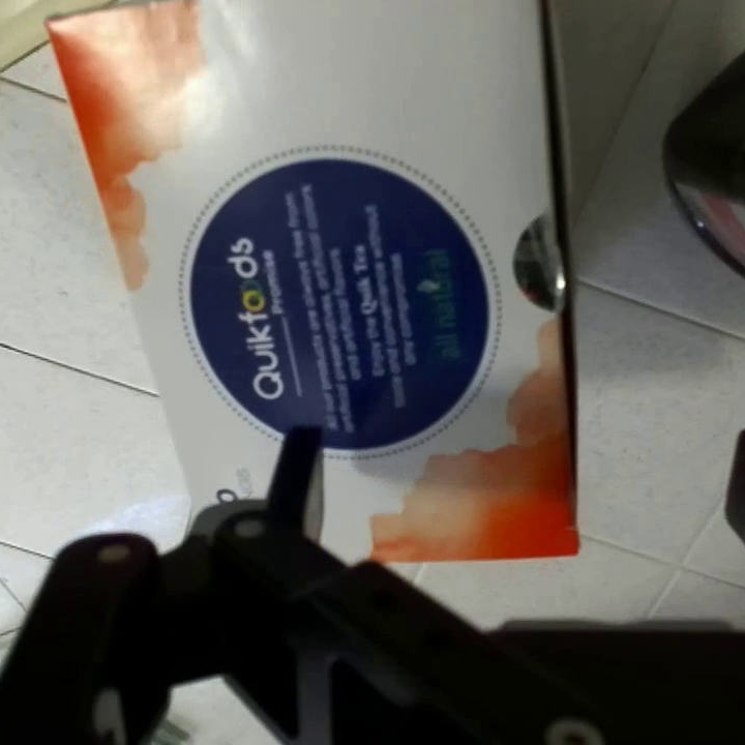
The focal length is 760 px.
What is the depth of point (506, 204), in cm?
14.9
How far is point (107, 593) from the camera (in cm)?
9.9
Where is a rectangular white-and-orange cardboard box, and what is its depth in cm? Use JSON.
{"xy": [316, 132], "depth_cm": 14.8}
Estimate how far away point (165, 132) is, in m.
0.15
